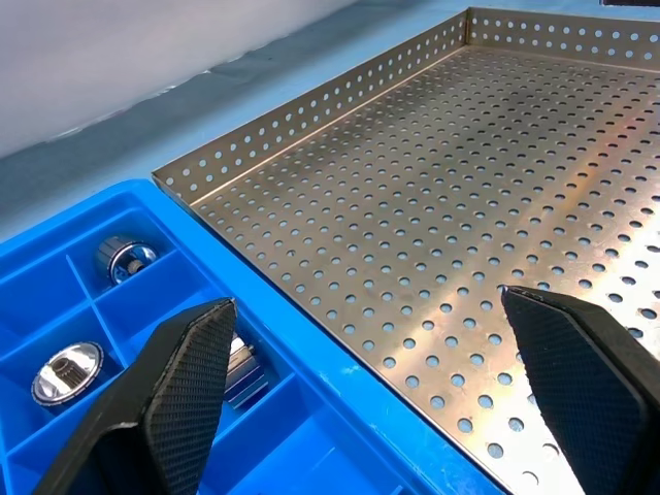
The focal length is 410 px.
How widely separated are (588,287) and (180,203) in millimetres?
253

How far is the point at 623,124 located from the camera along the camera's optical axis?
0.31m

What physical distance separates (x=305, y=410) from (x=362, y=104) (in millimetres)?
311

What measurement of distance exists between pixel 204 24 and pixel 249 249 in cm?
41.0

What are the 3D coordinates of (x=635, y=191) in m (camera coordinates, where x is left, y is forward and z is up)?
(-0.191, 0.254, 0.036)

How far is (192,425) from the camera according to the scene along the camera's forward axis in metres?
0.07

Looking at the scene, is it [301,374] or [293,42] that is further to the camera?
[293,42]

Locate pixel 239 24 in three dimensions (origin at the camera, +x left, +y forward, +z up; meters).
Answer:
(0.130, 0.559, 0.313)

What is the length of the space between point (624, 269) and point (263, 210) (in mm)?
230

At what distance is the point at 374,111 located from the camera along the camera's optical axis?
1.275ft

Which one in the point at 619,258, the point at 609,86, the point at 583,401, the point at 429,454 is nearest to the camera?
the point at 583,401

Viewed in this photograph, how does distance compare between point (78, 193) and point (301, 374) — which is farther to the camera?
point (78, 193)

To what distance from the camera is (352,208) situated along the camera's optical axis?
29.4cm

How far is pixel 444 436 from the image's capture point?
168 mm

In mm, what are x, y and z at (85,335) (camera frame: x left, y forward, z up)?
(131, 212, -46)

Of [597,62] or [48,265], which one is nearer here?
[48,265]

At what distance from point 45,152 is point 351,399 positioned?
474 millimetres

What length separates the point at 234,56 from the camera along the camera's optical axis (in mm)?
570

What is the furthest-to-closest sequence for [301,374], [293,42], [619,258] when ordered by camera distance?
1. [293,42]
2. [619,258]
3. [301,374]

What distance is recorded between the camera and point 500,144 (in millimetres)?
315

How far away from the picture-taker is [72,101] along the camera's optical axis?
0.48m

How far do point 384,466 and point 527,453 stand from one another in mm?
62

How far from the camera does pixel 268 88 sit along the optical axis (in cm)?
47.2
